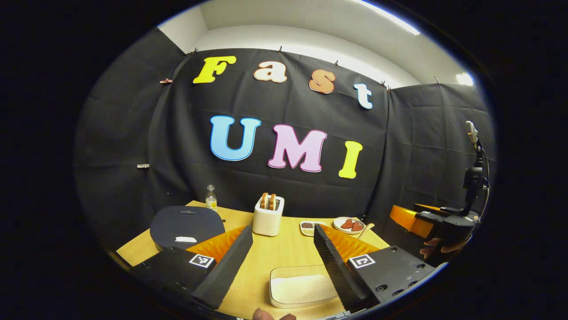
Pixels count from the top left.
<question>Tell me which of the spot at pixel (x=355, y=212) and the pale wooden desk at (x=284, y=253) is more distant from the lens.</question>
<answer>The spot at pixel (x=355, y=212) lies farther out.</answer>
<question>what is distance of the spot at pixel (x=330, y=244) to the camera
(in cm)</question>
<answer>About 9.4 centimetres.</answer>
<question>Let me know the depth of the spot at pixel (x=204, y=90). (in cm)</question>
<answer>Maybe 77.8 centimetres.</answer>
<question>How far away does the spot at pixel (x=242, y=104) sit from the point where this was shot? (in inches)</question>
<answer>The spot at pixel (x=242, y=104) sits about 32.5 inches away.</answer>
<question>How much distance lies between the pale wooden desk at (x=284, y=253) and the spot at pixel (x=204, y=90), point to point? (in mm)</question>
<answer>I get 1210 millimetres.</answer>
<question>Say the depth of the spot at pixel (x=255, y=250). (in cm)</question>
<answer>Close to 48.1 centimetres.</answer>
